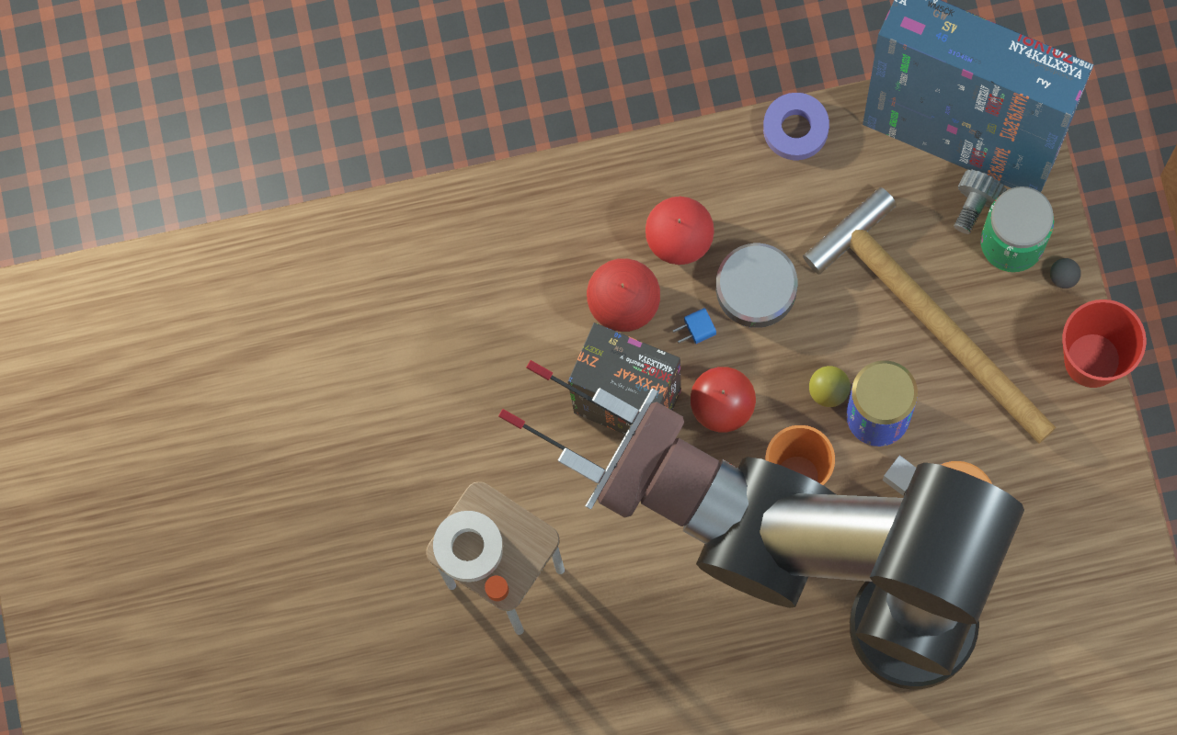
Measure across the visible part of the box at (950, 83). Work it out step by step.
Physical span ≈ 20.2 cm
Opposite edges: (876, 52), (1065, 131)
Span in pixels = √((1065 - 876)² + (131 - 52)²) = 205 px
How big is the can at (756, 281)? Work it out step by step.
Physical span ≈ 8.9 cm
Opposite edges: (756, 243), (756, 327)
Span in pixels = 327 - 243 = 84 px
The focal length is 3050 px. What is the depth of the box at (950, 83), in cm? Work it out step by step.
Depth = focal length · physical span / span in pixels = 3050 · 20.2 / 205 = 300.5 cm
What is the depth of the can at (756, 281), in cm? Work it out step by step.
Depth = focal length · physical span / span in pixels = 3050 · 8.9 / 84 = 323.2 cm
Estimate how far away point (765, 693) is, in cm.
311.6
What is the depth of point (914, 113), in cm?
313.1
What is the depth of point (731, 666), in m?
3.124
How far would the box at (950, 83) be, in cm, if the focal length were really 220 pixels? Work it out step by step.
Depth = focal length · physical span / span in pixels = 220 · 20.2 / 205 = 21.7 cm
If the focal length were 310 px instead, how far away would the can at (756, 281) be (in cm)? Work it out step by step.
Depth = focal length · physical span / span in pixels = 310 · 8.9 / 84 = 32.8 cm
